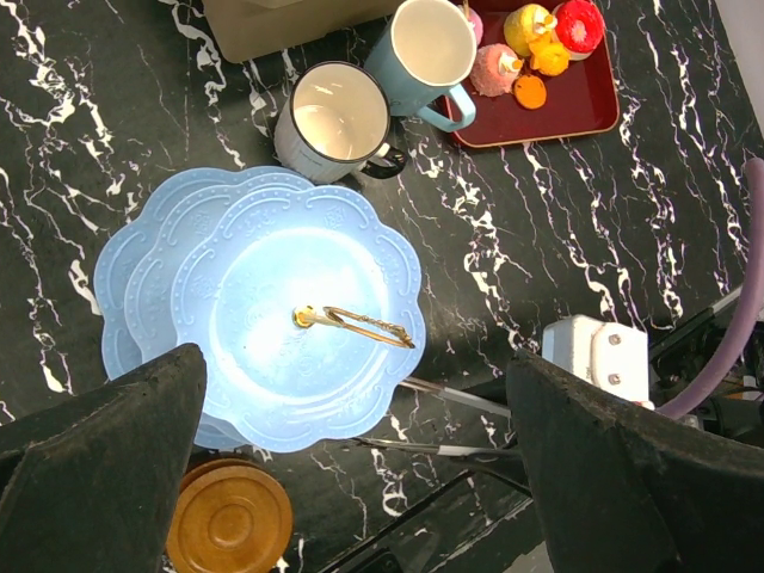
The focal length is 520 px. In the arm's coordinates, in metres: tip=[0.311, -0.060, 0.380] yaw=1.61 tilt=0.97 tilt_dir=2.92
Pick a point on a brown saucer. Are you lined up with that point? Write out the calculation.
Brown saucer: at (228, 536)
Where the gripper would land if it went straight down: (260, 335)
Offset right in the image ≈ 0.002 m
Offset up in the image ≈ -0.184 m
Image right, in the arm's axes = (cos(yaw), sin(yaw)) = (cos(1.61), sin(1.61)) = (-0.039, 0.999)
Image up, in the arm's axes = (-sin(yaw), cos(yaw)) = (-0.999, -0.039)
Move = offset right · image right + offset up · image up = 0.002 · (-0.039, 0.999) + (-0.184) · (-0.999, -0.039) = (0.184, 0.009) m
Goal = tip + move = (0.311, -0.060) + (0.184, 0.009) = (0.495, -0.051) m
Distance to move = √(0.184² + 0.009²) = 0.184 m
Lined up (within 0.02 m)? 0.184 ≥ 0.02, so no
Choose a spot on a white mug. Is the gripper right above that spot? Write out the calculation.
White mug: at (334, 116)
Where the gripper would land if it went straight down: (260, 335)
Offset right in the image ≈ 0.078 m
Offset up in the image ≈ 0.180 m
Image right, in the arm's axes = (cos(yaw), sin(yaw)) = (cos(1.61), sin(1.61)) = (-0.039, 0.999)
Image up, in the arm's axes = (-sin(yaw), cos(yaw)) = (-0.999, -0.039)
Move = offset right · image right + offset up · image up = 0.078 · (-0.039, 0.999) + 0.180 · (-0.999, -0.039) = (-0.183, 0.071) m
Goal = tip + move = (0.311, -0.060) + (-0.183, 0.071) = (0.128, 0.011) m
Distance to move = √((-0.183)² + 0.071²) = 0.196 m
Lined up (within 0.02 m)? 0.196 ≥ 0.02, so no
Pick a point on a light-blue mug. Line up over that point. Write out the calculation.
Light-blue mug: at (418, 65)
Where the gripper would land if it went straight down: (260, 335)
Offset right in the image ≈ 0.149 m
Offset up in the image ≈ 0.229 m
Image right, in the arm's axes = (cos(yaw), sin(yaw)) = (cos(1.61), sin(1.61)) = (-0.039, 0.999)
Image up, in the arm's axes = (-sin(yaw), cos(yaw)) = (-0.999, -0.039)
Move = offset right · image right + offset up · image up = 0.149 · (-0.039, 0.999) + 0.229 · (-0.999, -0.039) = (-0.235, 0.140) m
Goal = tip + move = (0.311, -0.060) + (-0.235, 0.140) = (0.076, 0.080) m
Distance to move = √((-0.235)² + 0.140²) = 0.274 m
Lined up already (within 0.02 m)? 0.274 ≥ 0.02, so no
